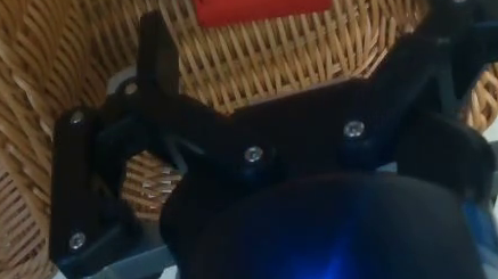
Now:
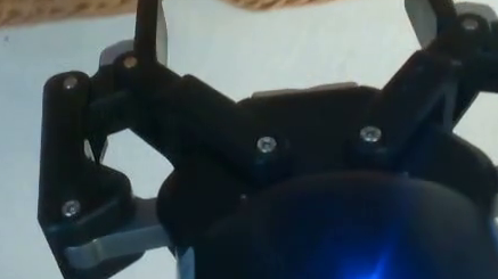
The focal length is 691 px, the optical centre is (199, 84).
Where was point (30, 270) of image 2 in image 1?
out of view
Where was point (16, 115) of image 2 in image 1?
out of view
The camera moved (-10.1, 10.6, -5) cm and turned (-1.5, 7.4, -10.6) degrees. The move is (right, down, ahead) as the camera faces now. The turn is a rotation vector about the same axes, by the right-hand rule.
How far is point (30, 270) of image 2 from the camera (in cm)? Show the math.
Match in image 1: out of view, so can't triangulate
Depth by eye ~ 60.8 cm
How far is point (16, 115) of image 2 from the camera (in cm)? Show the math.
Match in image 1: out of view, so can't triangulate
Depth by eye ~ 49.2 cm
